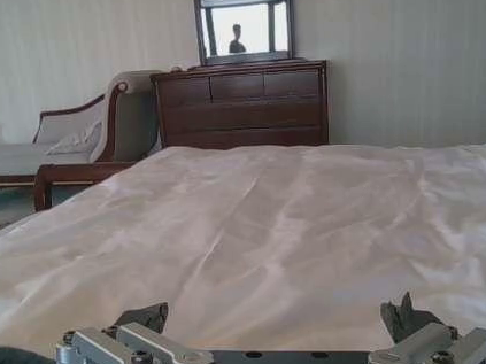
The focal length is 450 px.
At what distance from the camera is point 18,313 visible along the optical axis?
570 millimetres

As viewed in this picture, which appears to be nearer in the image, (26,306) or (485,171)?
(26,306)

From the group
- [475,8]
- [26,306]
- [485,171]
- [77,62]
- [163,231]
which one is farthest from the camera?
[77,62]

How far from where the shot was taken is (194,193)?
1.05 metres

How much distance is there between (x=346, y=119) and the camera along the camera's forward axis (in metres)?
3.35

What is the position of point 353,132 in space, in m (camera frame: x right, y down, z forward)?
(0.824, -0.367, 3.365)

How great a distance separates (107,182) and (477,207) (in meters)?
0.90

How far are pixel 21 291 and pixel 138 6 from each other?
3192mm

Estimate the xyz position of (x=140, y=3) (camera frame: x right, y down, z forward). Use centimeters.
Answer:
(-75.5, -131.6, 341.8)

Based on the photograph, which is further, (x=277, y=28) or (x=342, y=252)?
(x=277, y=28)

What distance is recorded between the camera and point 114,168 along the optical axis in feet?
5.53

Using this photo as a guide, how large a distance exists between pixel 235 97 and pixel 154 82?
558 mm

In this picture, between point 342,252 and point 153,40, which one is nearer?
point 342,252

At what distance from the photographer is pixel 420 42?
3123 millimetres

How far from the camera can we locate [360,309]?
0.53m

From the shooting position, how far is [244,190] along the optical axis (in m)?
1.03

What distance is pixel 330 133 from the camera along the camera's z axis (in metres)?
3.40

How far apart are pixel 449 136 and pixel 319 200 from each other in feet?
8.75

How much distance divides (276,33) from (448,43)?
46.82 inches

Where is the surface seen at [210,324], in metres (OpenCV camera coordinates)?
(-0.039, 0.174, 0.541)

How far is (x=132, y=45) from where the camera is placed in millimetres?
3508

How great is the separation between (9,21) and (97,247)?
352.9 centimetres

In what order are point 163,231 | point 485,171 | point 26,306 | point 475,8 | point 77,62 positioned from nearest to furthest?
point 26,306 → point 163,231 → point 485,171 → point 475,8 → point 77,62
